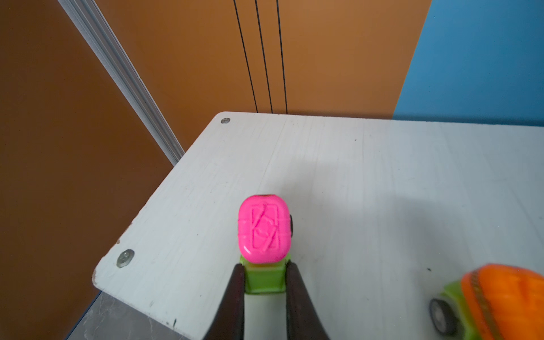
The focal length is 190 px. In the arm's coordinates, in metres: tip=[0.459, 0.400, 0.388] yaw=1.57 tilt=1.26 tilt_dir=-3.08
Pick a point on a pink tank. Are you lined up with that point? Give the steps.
Pink tank: pixel (267, 252)
Where the gripper would land, going straight down: (263, 273)
Error right in the image ≈ 0.006 m
Error up in the image ≈ -0.001 m
Image right, in the arm's axes = (cos(yaw), sin(yaw)) = (cos(1.57), sin(1.57)) = (0.001, 1.000)
Image up, in the arm's axes = (-sin(yaw), cos(yaw)) = (-1.000, 0.001)
Move = error right × image right + error up × image up = 0.006 × (0.001, 1.000) + (-0.001) × (-1.000, 0.001) = (0.001, 0.006) m
New position = tip + move = (0.459, 0.400) + (0.001, 0.006) = (0.460, 0.406) m
Length of the move = √(0.001² + 0.006²) = 0.006 m
Lined up (within 0.02 m)? 0.006 < 0.02, so yes
